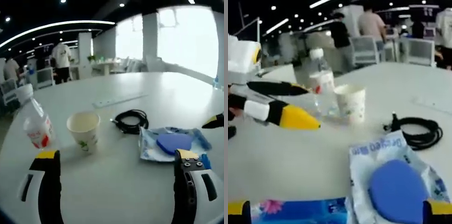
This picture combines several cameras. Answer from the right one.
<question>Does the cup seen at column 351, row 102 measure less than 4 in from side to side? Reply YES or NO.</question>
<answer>YES</answer>
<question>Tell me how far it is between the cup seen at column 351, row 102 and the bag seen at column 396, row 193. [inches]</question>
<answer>8.1 in</answer>
